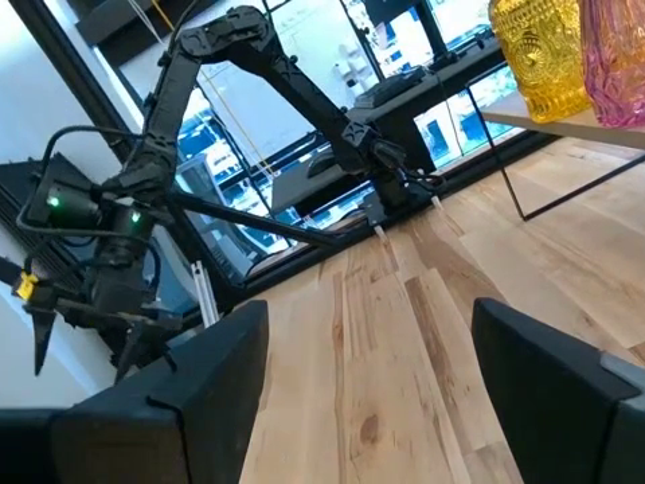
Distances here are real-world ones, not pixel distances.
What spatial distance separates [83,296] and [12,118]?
146.13 inches

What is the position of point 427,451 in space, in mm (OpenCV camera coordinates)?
(76, 149, 309)

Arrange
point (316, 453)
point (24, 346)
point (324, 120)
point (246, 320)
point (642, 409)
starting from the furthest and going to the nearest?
point (24, 346), point (324, 120), point (316, 453), point (246, 320), point (642, 409)

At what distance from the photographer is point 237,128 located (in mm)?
3482

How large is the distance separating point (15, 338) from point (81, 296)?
108.45 inches

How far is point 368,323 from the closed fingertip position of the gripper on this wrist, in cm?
41.0

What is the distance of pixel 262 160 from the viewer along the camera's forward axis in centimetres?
353.9

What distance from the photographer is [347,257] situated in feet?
2.42

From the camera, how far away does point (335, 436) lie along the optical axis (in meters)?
0.37

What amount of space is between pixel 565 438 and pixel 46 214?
0.53 meters

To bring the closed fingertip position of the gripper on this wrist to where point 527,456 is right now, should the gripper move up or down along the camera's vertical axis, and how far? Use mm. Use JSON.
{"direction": "down", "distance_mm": 22}

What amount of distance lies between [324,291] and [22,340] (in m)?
2.78

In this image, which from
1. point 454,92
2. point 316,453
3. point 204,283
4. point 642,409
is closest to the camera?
point 642,409

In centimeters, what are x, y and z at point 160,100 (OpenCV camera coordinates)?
(-20.5, -18.0, 55.5)

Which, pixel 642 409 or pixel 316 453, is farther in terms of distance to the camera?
pixel 316 453

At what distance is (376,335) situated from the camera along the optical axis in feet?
1.57

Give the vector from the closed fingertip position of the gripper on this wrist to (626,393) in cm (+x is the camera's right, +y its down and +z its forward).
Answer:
(3.1, 0.3, -4.8)

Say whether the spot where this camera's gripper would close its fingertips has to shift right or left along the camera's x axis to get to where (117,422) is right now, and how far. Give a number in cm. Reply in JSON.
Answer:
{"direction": "left", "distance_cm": 3.4}

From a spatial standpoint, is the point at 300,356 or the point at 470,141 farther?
the point at 470,141

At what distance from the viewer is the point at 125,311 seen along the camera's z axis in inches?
19.11

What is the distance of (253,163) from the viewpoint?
3550 millimetres

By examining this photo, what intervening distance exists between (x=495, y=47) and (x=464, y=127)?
20.1 cm

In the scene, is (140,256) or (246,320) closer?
(246,320)

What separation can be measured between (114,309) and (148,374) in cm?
45.8

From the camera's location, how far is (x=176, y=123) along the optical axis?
22.15 inches

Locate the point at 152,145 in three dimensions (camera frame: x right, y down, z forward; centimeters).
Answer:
(-21.0, -11.9, 54.2)

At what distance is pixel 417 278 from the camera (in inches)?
21.43
